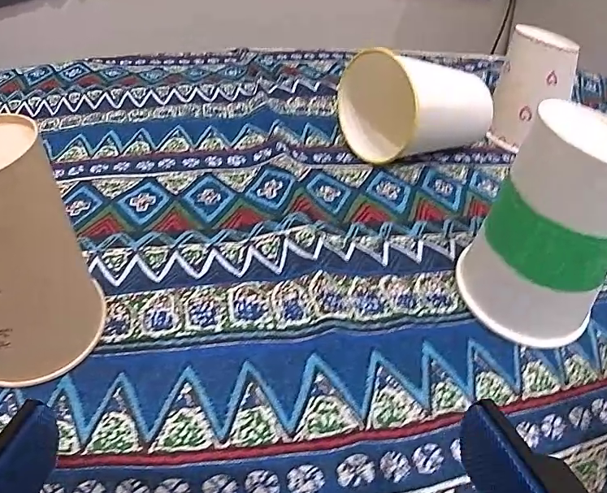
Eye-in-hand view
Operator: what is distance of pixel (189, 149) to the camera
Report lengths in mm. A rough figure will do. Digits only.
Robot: 319
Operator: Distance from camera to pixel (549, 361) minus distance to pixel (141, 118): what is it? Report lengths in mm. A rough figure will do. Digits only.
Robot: -150
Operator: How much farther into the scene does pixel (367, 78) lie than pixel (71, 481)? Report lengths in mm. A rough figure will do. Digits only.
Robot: 170
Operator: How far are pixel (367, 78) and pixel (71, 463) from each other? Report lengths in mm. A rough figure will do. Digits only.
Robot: 273
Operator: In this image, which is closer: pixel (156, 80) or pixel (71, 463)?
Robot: pixel (71, 463)
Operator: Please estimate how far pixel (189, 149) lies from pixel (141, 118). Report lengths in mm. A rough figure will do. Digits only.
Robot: 64
